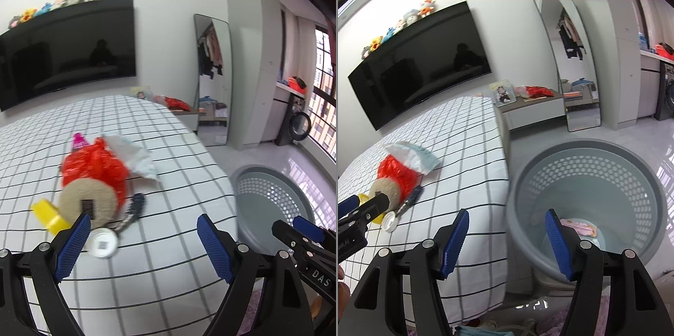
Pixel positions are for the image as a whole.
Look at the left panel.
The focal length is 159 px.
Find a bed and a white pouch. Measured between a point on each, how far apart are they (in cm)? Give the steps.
Bed: at (15, 181), depth ≈ 27.2 cm
White pouch: at (136, 157), depth ≈ 22.0 cm
Difference across the image ≈ 28.6 cm
Depth difference = 27.2 − 22.0 = 5.2 cm
Straight-line distance = √(difference across the image² + depth difference²) = √(28.6² + 5.2²) = 29.1 cm
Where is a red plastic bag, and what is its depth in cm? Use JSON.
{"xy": [95, 165], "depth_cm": 20.2}
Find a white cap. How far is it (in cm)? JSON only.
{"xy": [103, 243], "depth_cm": 18.5}
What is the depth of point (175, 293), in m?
0.14
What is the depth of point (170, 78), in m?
1.34
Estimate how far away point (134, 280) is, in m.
0.15
